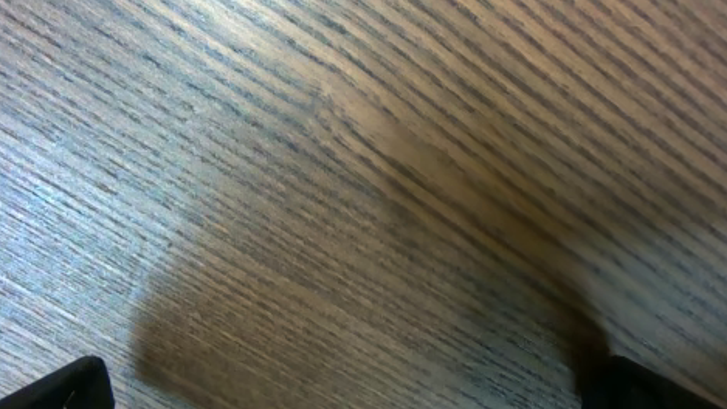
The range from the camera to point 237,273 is 3.8 inches.
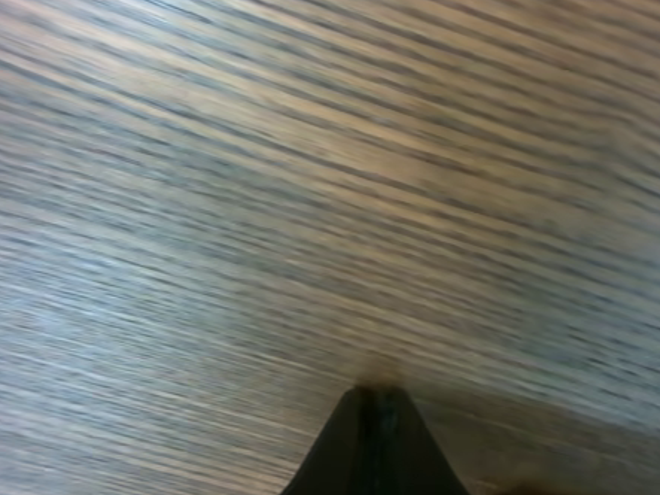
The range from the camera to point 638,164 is 3.0 inches.
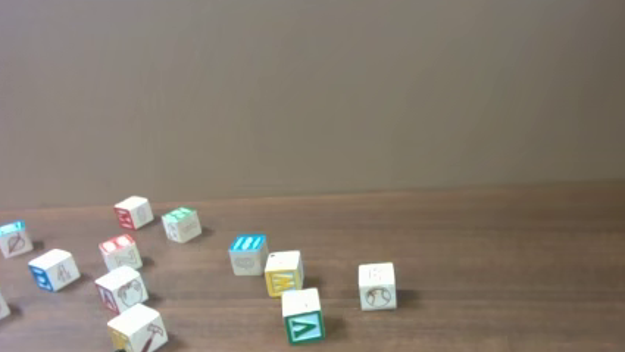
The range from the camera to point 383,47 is 21.9 inches.
